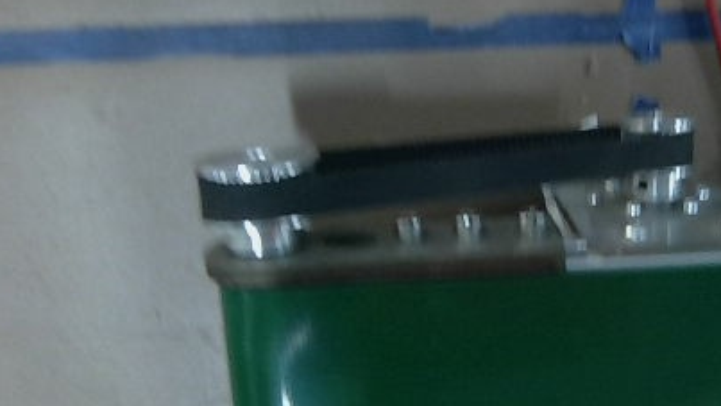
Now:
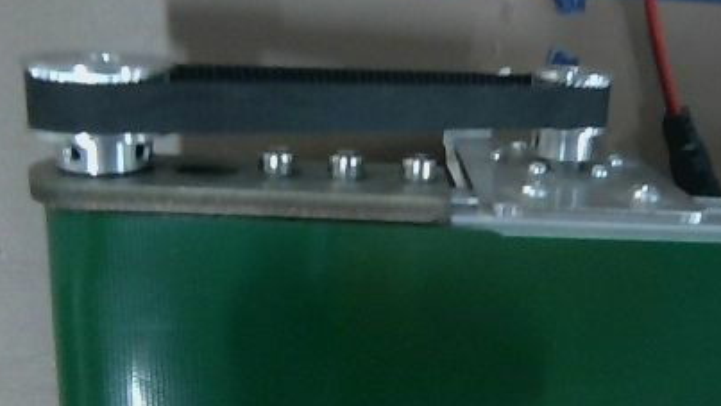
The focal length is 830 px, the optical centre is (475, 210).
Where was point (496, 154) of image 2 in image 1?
[593, 198]
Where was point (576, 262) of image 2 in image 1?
[679, 294]
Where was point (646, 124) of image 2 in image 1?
out of view
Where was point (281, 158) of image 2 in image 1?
[413, 224]
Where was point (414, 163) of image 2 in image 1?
[527, 217]
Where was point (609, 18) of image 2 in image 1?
[684, 62]
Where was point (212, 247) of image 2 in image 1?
[361, 308]
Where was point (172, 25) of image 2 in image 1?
[297, 111]
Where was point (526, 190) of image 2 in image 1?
[628, 231]
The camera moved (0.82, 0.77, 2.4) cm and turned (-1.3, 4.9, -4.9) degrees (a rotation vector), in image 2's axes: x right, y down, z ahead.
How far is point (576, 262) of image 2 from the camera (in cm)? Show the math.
In image 1: (679, 294)
Lens distortion: small
Corrected for the turn = (679, 294) rotated by (1.3, -4.9, 4.9) degrees = (598, 288)
Parallax in y = 288 - 262 = 26 px
Pixels from centre = 288 - 210 = 78 px
Depth = (focal length * move down - pixels from centre * move ahead) / parallax = (830 * 0.77 - 78 * 2.4) / 26 = (639.1 - 187.2) / 26 = 451.9 / 26 = 17.4 cm
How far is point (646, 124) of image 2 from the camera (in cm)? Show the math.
In image 1: out of view, so can't triangulate
Estimated depth: about 24.0 cm
